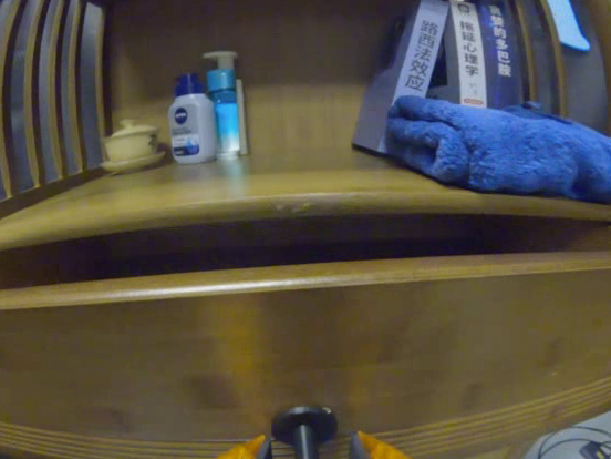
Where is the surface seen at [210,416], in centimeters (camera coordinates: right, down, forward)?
(-3.9, 8.4, 12.4)

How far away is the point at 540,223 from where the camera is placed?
0.286m

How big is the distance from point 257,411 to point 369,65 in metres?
0.527

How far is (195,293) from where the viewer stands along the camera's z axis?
11.0 cm

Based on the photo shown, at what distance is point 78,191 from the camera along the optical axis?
1.080ft

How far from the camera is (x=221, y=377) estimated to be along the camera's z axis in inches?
4.68

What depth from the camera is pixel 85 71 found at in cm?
39.7

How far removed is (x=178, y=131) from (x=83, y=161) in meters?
0.140

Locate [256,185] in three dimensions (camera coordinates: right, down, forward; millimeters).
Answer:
(-31, -33, 227)

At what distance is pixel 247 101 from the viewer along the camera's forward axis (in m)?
0.495

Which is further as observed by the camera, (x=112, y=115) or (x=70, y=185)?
(x=112, y=115)

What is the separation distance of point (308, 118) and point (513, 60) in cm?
29.4

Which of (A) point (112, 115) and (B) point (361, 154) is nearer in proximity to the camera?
(B) point (361, 154)

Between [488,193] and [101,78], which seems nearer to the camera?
[488,193]

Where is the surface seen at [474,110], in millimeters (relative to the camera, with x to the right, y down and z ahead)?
(103, -93, 202)

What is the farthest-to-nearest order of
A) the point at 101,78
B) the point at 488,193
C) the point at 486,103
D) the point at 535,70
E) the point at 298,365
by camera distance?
1. the point at 101,78
2. the point at 486,103
3. the point at 535,70
4. the point at 488,193
5. the point at 298,365

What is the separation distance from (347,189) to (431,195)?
0.047 meters

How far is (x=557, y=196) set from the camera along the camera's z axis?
7.84 inches

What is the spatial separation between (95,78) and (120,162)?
18.3 centimetres

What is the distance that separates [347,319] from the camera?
0.374ft

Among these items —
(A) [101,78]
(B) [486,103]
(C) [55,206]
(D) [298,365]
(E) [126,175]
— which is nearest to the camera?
(D) [298,365]

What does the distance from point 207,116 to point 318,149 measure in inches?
6.42

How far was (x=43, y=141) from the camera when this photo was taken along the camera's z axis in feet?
1.088
